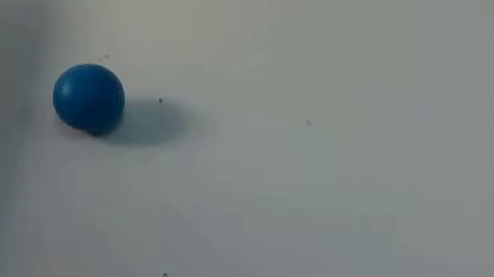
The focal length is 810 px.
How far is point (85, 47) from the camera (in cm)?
57.8
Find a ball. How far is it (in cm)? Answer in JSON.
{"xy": [89, 97], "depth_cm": 48.9}
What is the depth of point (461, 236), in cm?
45.7
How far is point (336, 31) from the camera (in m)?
0.581
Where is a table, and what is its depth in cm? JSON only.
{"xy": [438, 96], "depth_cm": 53.4}
